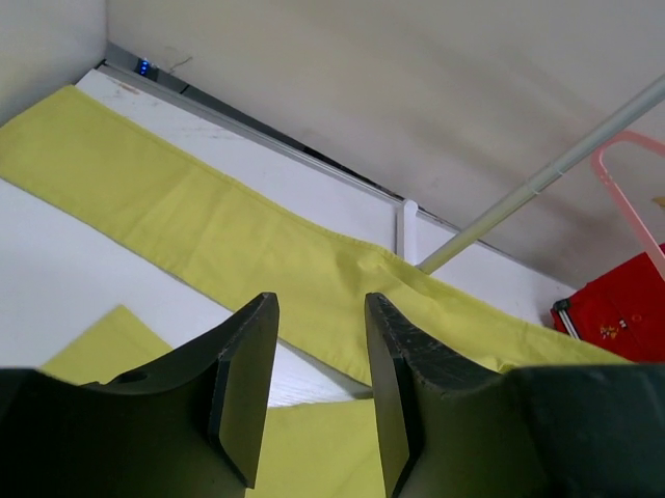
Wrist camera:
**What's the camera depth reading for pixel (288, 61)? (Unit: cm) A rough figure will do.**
64

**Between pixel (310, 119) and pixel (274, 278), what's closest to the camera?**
pixel (274, 278)

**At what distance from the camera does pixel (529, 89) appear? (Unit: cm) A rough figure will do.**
64

